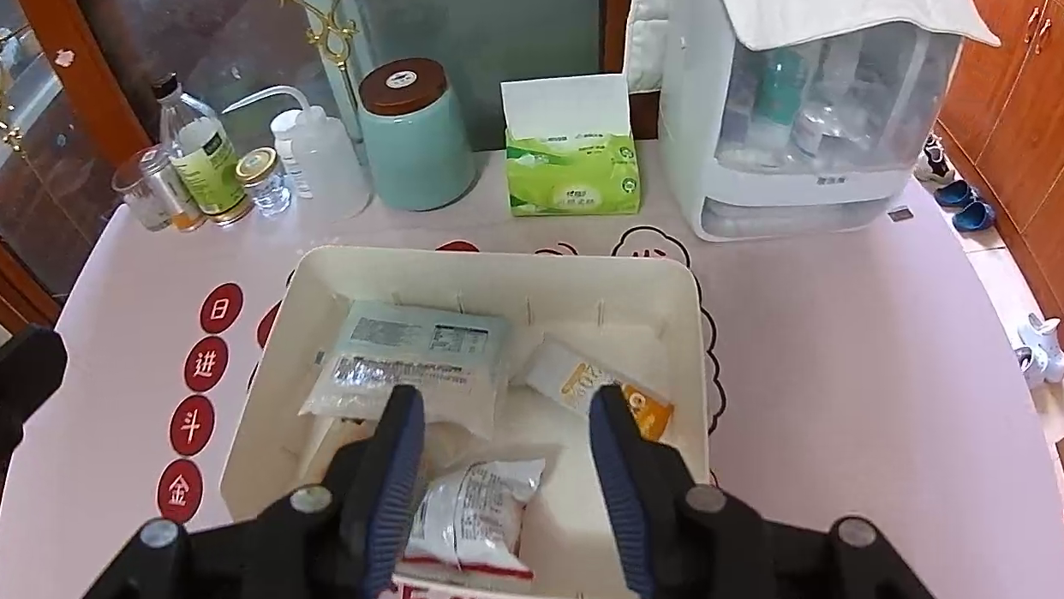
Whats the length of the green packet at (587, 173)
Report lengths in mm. 127 millimetres
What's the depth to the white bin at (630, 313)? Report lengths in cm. 42.4 centimetres
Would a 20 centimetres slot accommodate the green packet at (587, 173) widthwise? yes
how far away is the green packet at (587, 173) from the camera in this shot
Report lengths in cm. 48.6 centimetres
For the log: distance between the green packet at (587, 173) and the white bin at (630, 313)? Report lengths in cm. 14.2 centimetres
